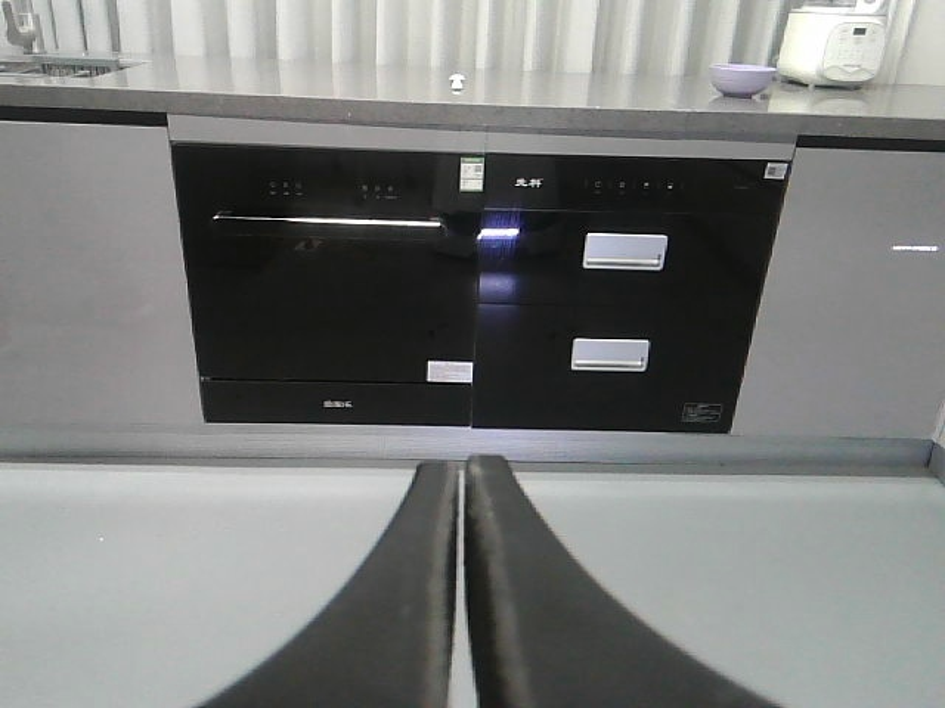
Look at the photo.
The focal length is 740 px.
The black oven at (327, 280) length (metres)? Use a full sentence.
In the real world, the longest dimension of the black oven at (327, 280) is about 1.162 m.

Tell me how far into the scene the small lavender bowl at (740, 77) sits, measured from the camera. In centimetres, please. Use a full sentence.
In camera coordinates, the small lavender bowl at (740, 77) has a depth of 150.7 cm.

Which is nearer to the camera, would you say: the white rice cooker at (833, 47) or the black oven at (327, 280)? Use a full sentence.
In the depth comparison of the white rice cooker at (833, 47) and the black oven at (327, 280), the closer one is the black oven.

